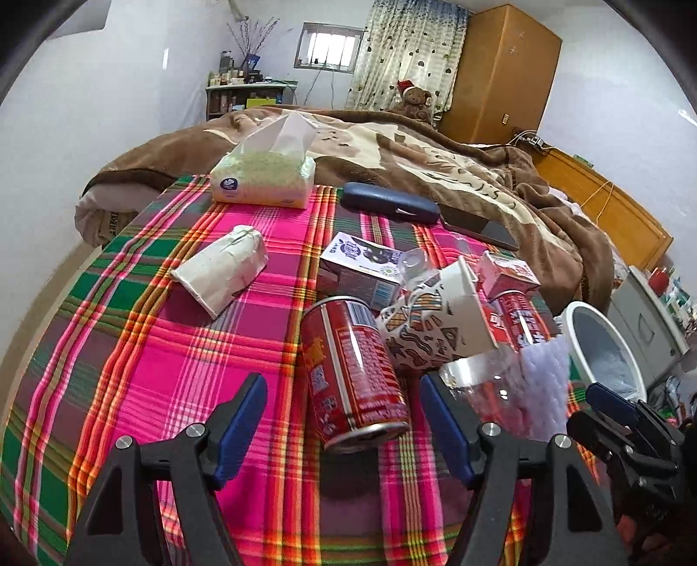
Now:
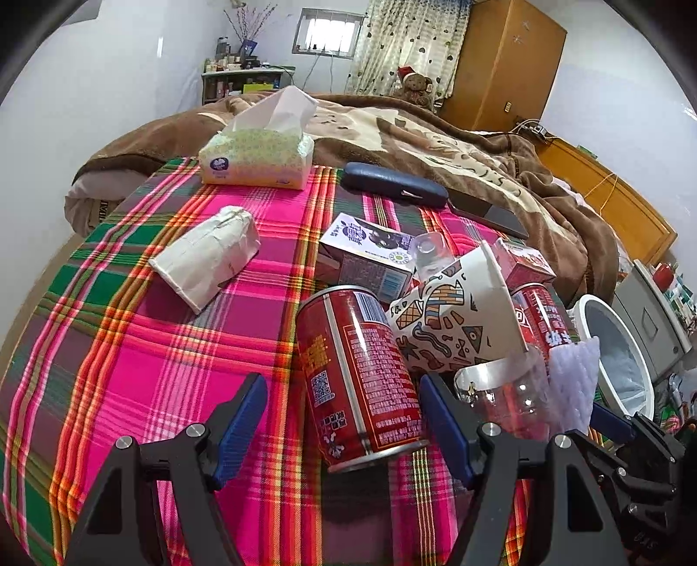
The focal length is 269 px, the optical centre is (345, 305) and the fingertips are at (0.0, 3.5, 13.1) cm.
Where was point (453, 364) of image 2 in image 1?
[434, 361]
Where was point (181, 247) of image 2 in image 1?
[199, 261]
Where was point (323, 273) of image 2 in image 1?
[323, 285]
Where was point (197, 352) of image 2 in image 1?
[214, 350]
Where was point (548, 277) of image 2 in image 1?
[532, 286]
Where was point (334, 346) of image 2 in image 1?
[328, 345]
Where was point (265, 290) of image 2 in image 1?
[272, 299]
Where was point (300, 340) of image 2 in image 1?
[303, 341]
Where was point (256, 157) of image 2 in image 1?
[262, 178]
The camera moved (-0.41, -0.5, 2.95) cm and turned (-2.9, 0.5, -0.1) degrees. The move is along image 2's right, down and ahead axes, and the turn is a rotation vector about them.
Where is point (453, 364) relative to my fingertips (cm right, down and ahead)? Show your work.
Match in image 1: (434, 361)
Lens distortion: too large to triangulate
Estimated depth ≈ 13.9 cm
Right of the camera ≈ 6.0 cm
Down from the camera ≈ 3.3 cm
From the fingertips = (right, down, depth) - fingertips = (6.0, 3.3, 13.9) - (0.0, 3.5, 13.1) = (6.0, -0.2, 0.8) cm
Is that point where the fingertips would close? no
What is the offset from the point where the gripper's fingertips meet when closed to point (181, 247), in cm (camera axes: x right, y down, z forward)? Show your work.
Match in image 1: (199, 261)
Lens distortion: too large to triangulate
Estimated depth ≈ 15.6 cm
Right of the camera ≈ -11.2 cm
Down from the camera ≈ -4.0 cm
From the fingertips = (right, down, depth) - fingertips = (-11.2, -4.0, 15.6) - (0.0, 3.5, 13.1) = (-11.2, -7.5, 2.5) cm
Is that point where the fingertips would close? no
